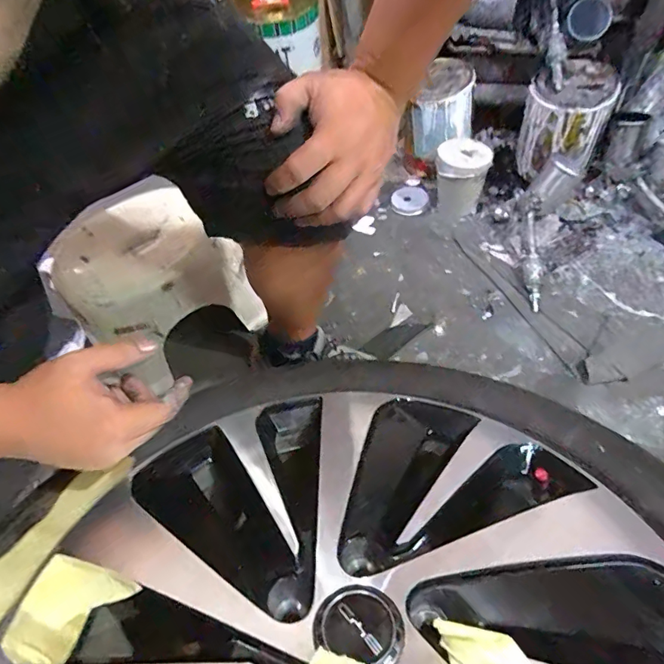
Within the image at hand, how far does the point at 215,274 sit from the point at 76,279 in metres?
0.213

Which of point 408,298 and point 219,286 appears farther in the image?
point 408,298

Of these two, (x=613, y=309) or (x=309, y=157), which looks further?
(x=613, y=309)

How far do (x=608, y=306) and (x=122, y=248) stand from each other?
2.919 ft

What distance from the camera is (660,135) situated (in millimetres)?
1031

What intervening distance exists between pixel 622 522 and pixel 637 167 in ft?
2.797

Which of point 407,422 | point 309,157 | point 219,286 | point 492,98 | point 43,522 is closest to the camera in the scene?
point 309,157

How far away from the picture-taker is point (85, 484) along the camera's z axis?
1.483 feet

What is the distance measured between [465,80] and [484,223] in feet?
1.007

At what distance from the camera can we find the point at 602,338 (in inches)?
32.54

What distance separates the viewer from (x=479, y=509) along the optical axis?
487 millimetres

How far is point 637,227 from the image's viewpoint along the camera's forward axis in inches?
40.24

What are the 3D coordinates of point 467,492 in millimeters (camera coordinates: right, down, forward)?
(147, 174, 496)

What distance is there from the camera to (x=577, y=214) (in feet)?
3.390

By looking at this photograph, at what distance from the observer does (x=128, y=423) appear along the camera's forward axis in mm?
368

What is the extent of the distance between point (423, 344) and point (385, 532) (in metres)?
0.471

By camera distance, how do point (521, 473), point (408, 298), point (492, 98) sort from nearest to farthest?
point (521, 473)
point (408, 298)
point (492, 98)

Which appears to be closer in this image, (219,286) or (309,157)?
(309,157)

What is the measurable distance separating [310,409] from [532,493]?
253 mm

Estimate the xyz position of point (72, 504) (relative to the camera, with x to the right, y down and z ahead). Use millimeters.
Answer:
(-247, 165, 438)

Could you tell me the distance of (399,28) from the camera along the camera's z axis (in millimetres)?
368

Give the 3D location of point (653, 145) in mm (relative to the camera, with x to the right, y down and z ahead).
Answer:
(722, -418, 1032)

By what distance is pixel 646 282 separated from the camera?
0.903 meters
